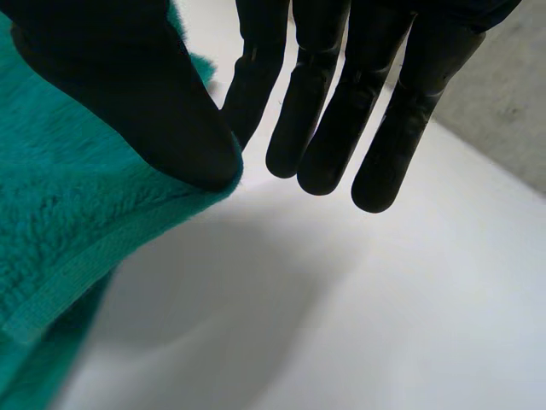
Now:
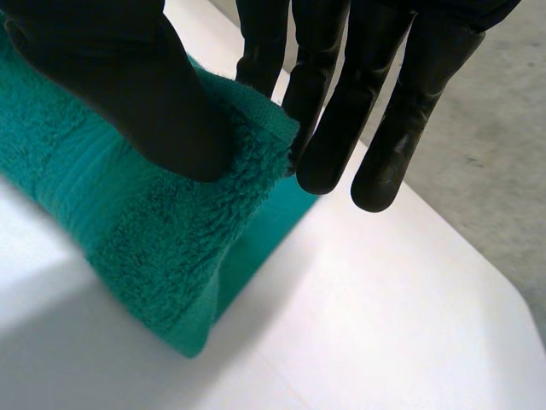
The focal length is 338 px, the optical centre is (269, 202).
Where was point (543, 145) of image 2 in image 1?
out of view
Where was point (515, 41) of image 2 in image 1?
out of view
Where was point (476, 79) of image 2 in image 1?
out of view
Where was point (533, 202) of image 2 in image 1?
out of view
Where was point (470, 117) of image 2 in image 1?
out of view
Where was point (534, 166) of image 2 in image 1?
out of view
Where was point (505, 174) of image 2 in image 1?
out of view
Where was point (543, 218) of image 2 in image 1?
out of view
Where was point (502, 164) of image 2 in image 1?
out of view
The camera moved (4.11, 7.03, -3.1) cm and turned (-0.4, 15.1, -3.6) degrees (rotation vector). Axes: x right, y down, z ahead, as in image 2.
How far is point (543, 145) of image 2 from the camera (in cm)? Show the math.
Match in image 1: out of view, so can't triangulate
Depth by eye ~ 53.3 cm
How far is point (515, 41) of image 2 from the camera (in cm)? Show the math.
Match in image 1: out of view, so can't triangulate
Depth by eye ~ 51.4 cm
